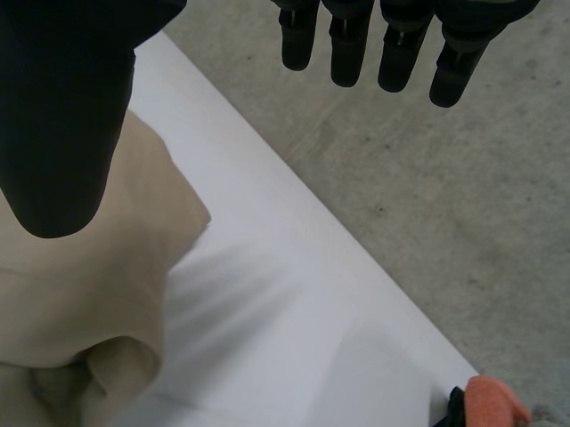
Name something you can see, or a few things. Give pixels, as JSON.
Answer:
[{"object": "trousers", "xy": [98, 303]}]

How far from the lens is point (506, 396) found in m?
0.359

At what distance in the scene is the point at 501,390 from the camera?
36.3cm
